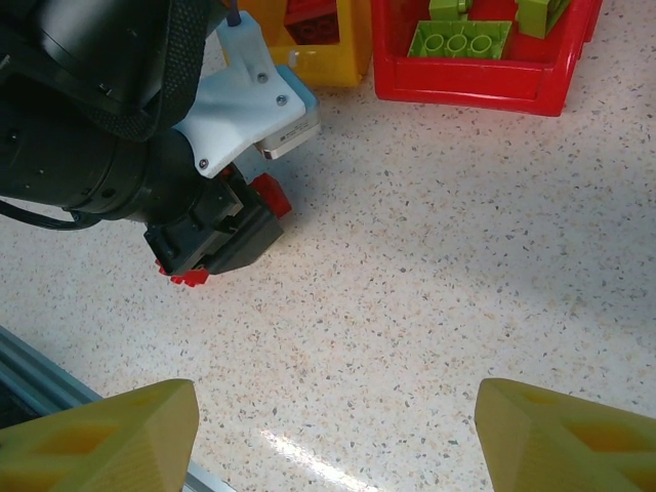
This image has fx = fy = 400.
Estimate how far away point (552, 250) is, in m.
0.24
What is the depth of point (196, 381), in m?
0.32
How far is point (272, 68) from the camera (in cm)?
20.2
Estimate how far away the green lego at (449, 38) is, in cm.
26.7
